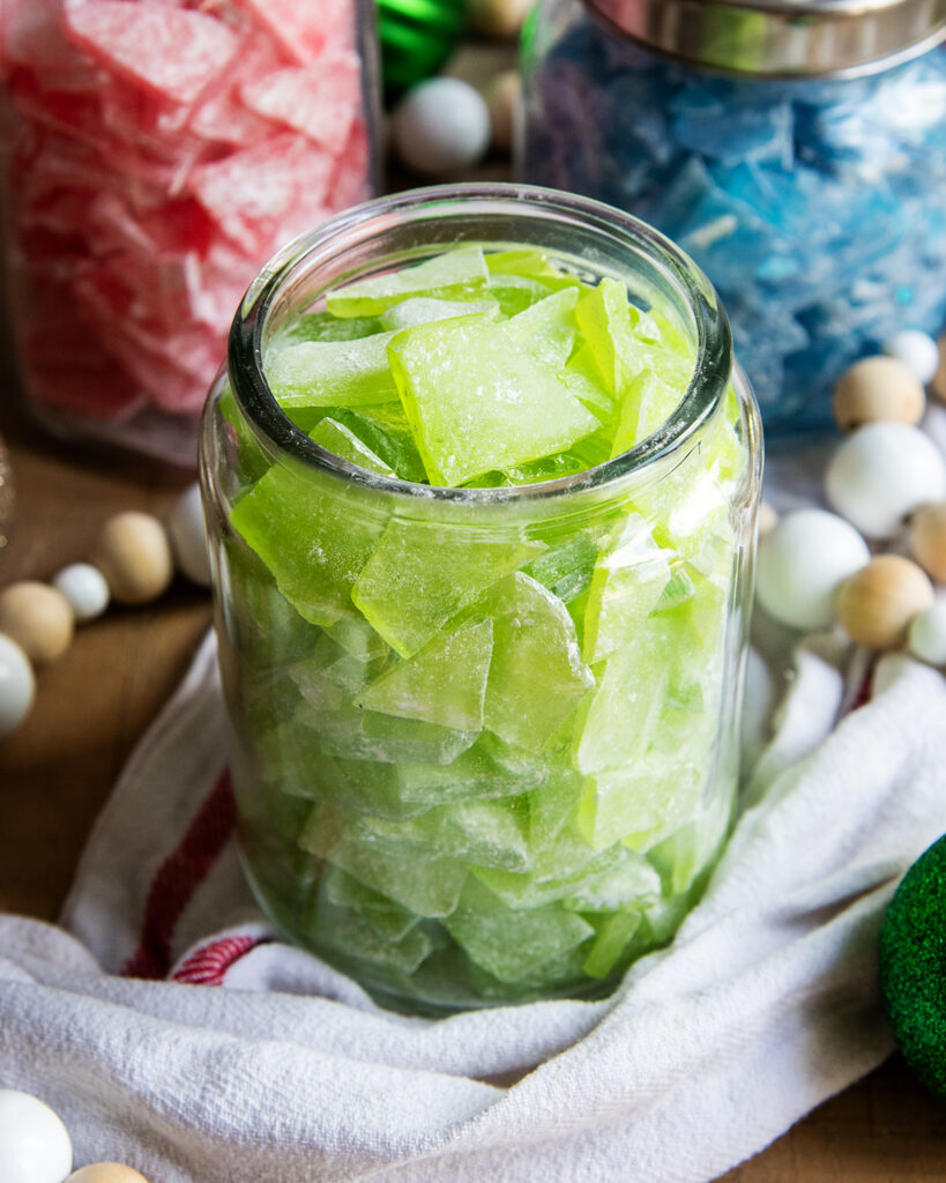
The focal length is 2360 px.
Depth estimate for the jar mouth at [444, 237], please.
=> Roughly 37.7 centimetres from the viewpoint.
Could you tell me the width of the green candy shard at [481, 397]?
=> My estimate is 2.8 centimetres.
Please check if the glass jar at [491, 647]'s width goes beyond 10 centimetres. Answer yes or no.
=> No.
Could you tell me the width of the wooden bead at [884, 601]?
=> Close to 1.7 centimetres.
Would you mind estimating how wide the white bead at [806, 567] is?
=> Maybe 2.1 centimetres.
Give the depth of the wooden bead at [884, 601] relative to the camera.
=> Looks like 41.5 centimetres.
